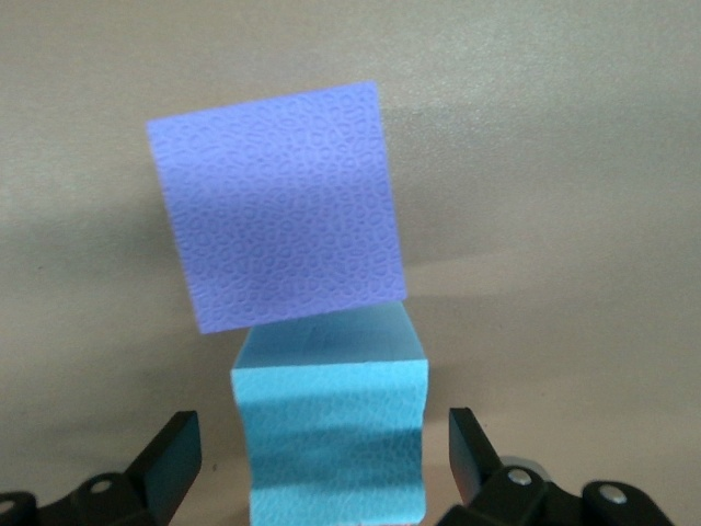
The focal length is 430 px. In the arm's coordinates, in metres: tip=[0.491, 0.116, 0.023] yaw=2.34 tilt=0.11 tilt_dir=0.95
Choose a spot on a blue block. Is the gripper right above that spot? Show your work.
Blue block: at (334, 438)
Spot straight below the gripper: (325, 419)
Gap right in the picture ≈ 0.004 m
Gap up in the picture ≈ 0.016 m, after correcting for the viewing angle (in raw pixels, the point is below the landing spot)
Picture right, in the arm's axes = (cos(yaw), sin(yaw)) = (cos(2.34), sin(2.34)) = (-0.696, 0.718)
Picture up, in the arm's axes = (-sin(yaw), cos(yaw)) = (-0.718, -0.696)
Move = gap right × picture right + gap up × picture up = 0.004 × (-0.696, 0.718) + 0.016 × (-0.718, -0.696) = (-0.014, -0.008) m
Target = tip + move = (0.491, 0.116) + (-0.014, -0.008) = (0.477, 0.108) m
Length of the move = √((-0.014)² + (-0.008)²) = 0.016 m
Lined up (within 0.02 m)? 0.016 < 0.02, so yes
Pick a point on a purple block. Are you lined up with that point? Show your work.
Purple block: at (283, 203)
Spot straight below the gripper: (325, 419)
Gap right in the picture ≈ -0.008 m
Gap up in the picture ≈ 0.085 m
Picture right, in the arm's axes = (cos(yaw), sin(yaw)) = (cos(2.34), sin(2.34)) = (-0.696, 0.718)
Picture up, in the arm's axes = (-sin(yaw), cos(yaw)) = (-0.718, -0.696)
Move = gap right × picture right + gap up × picture up = -0.008 × (-0.696, 0.718) + 0.085 × (-0.718, -0.696) = (-0.055, -0.065) m
Target = tip + move = (0.491, 0.116) + (-0.055, -0.065) = (0.436, 0.051) m
Length of the move = √((-0.055)² + (-0.065)²) = 0.085 m
Lined up (within 0.02 m)? 0.085 ≥ 0.02, so no
